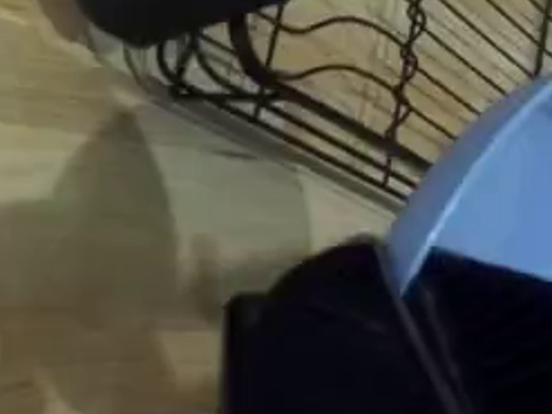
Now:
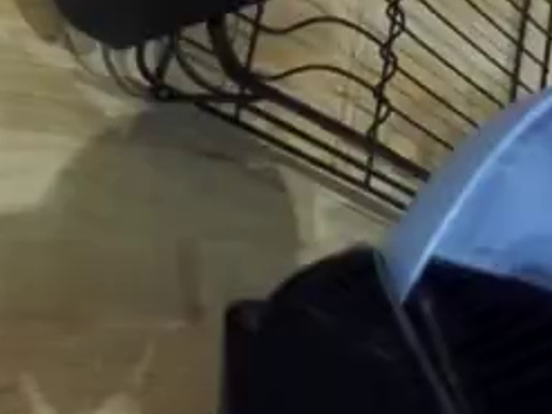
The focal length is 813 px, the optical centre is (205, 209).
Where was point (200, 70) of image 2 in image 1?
[219, 69]
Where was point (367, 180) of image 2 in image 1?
[385, 180]
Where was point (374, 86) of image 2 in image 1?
[393, 86]
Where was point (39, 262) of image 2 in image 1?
[58, 259]
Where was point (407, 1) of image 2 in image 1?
[428, 1]
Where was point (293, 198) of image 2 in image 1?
[310, 197]
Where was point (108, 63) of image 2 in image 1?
[129, 62]
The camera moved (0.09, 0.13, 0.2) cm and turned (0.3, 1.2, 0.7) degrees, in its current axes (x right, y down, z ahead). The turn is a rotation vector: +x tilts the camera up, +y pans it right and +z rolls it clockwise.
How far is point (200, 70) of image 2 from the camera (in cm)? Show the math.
In image 1: (219, 69)
Lens distortion: small
Without the rotation = (219, 69) rotated by (-0.3, -1.2, -0.7) degrees = (200, 73)
Disparity in y = 73 - 70 = 3 px, too small to triangulate
Depth: about 43.3 cm
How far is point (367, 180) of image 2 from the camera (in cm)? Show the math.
In image 1: (385, 180)
Lens distortion: small
Without the rotation = (385, 180) rotated by (-0.3, -1.2, -0.7) degrees = (367, 182)
Disparity in y = 182 - 180 = 2 px, too small to triangulate
Depth: about 51.0 cm
